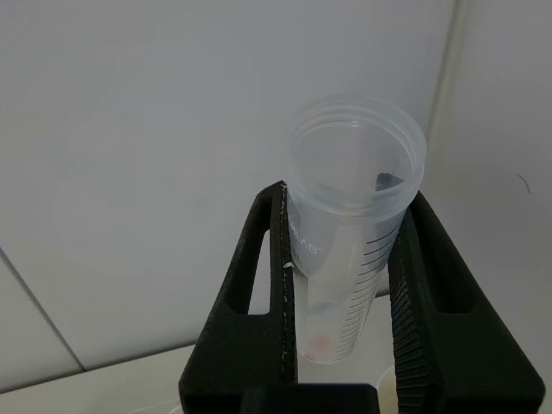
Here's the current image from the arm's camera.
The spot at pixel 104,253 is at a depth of 37.8 cm.
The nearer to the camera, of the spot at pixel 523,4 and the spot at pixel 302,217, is the spot at pixel 302,217.
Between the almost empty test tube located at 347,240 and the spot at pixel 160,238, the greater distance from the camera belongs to the spot at pixel 160,238.
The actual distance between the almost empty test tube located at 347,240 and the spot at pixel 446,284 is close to 3.5 cm.
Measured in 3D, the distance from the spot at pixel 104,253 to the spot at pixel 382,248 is 30.9 cm.
